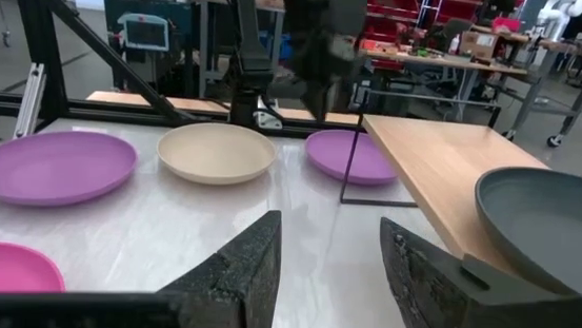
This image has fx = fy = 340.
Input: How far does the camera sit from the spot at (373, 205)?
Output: Close to 53.9 centimeters.
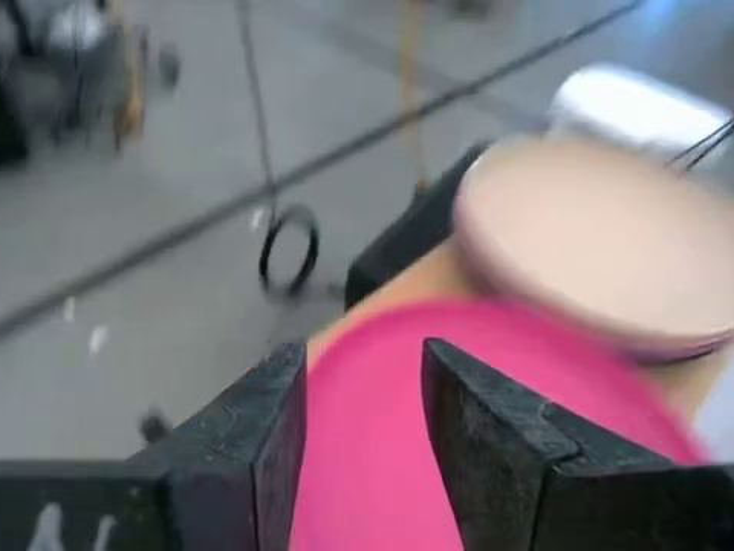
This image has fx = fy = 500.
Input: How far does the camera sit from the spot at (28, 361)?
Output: Close to 126.5 centimeters.
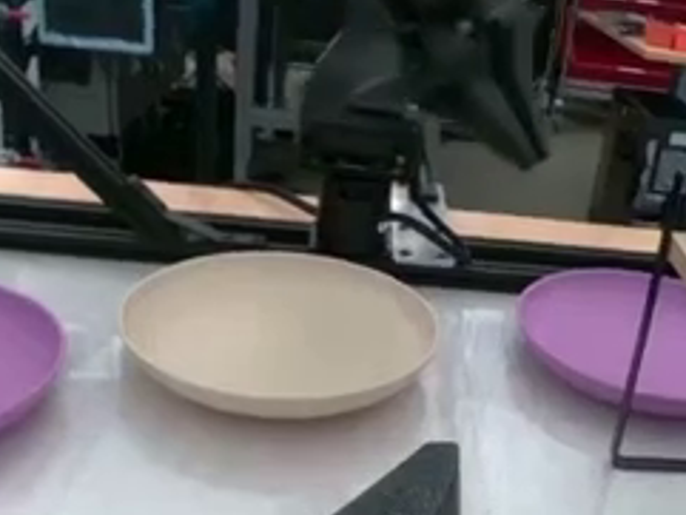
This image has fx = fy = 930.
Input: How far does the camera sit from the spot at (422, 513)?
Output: Close to 8.3 centimeters.
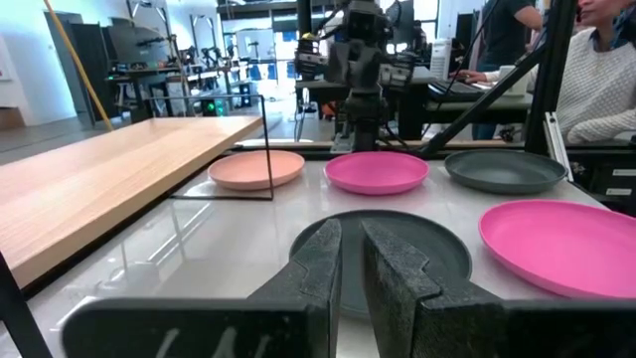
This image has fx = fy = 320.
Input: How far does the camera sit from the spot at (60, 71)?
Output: Close to 484.6 centimeters.
